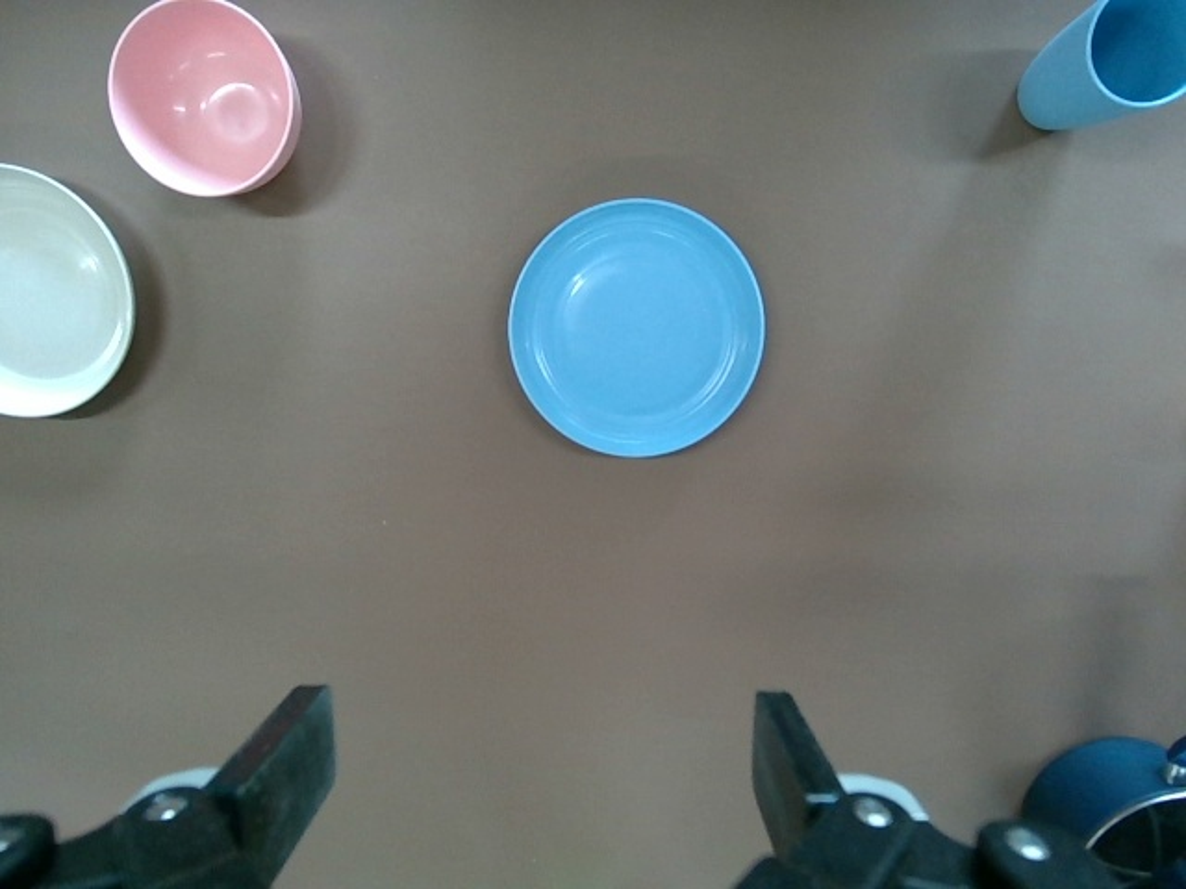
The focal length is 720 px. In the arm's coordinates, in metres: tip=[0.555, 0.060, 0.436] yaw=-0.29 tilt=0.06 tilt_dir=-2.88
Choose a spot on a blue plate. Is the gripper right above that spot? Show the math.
Blue plate: pixel (636, 328)
Where the gripper would land: (608, 442)
Gap right in the picture ≈ 0.023 m
Gap up in the picture ≈ 0.091 m
Picture right, in the arm's axes = (cos(yaw), sin(yaw)) = (cos(-0.29), sin(-0.29)) = (0.958, -0.286)
Picture up, in the arm's axes = (-sin(yaw), cos(yaw)) = (0.286, 0.958)
Move = gap right · picture right + gap up · picture up = 0.023 · (0.958, -0.286) + 0.091 · (0.286, 0.958) = (0.048, 0.081) m
Goal = tip + move = (0.555, 0.060) + (0.048, 0.081) = (0.603, 0.141) m
Length of the move = √(0.048² + 0.081²) = 0.094 m
Lined up (within 0.02 m)? 0.094 ≥ 0.02, so no
